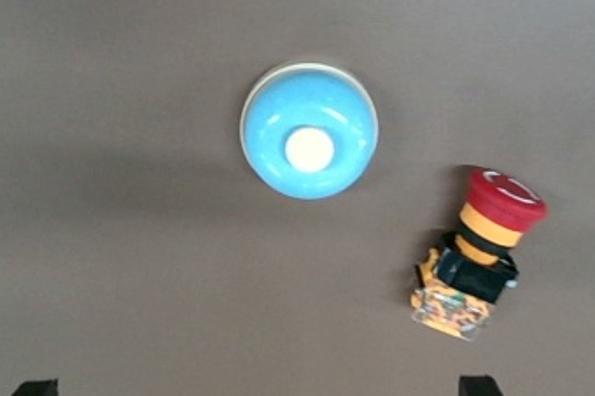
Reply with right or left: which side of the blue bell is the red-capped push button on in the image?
right
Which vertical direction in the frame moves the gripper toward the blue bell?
up
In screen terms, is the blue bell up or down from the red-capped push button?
up
